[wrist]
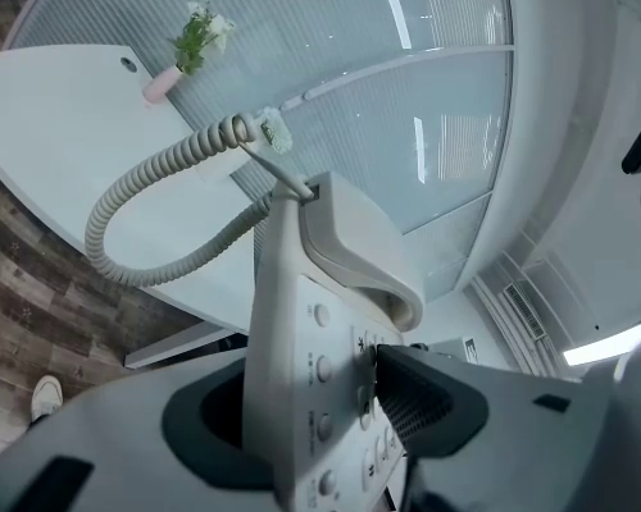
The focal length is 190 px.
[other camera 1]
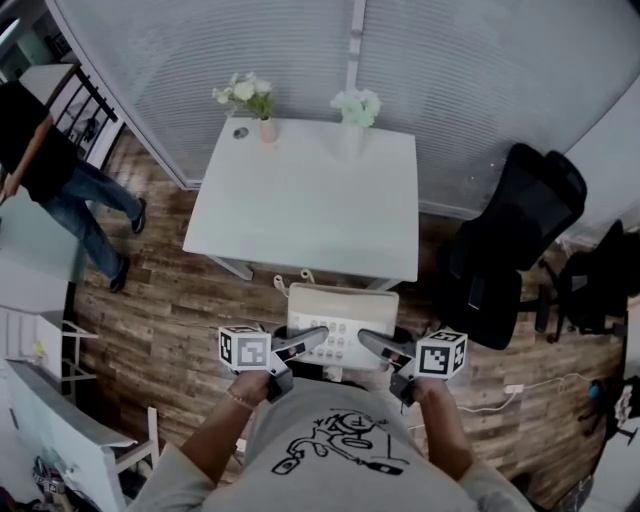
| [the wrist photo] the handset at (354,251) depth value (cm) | 7.2 |
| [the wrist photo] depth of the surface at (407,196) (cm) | 113.4 |
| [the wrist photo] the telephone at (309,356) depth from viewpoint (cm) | 5.8 |
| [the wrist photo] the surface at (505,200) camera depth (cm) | 143.0 |
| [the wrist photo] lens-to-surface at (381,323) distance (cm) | 10.4 |
